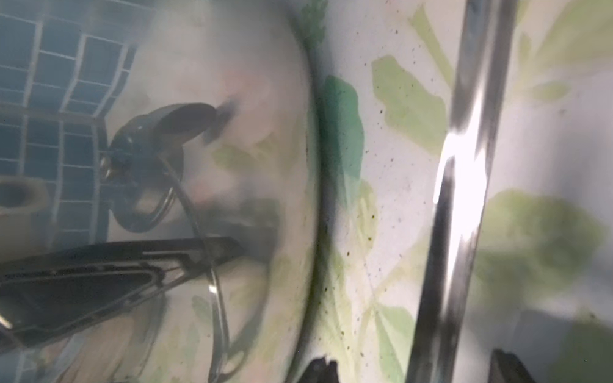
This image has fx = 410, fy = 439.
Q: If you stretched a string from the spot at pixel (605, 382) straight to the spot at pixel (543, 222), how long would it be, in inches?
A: The distance is about 1.2 in.
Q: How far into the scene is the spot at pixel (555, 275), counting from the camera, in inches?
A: Close to 3.3 in.
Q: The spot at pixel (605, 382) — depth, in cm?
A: Looks like 7.5 cm.
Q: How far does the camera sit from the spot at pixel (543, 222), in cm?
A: I'd say 8.8 cm.
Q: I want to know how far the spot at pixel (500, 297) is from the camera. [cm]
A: It's about 9.7 cm away.
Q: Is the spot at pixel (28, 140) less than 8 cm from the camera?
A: Nope
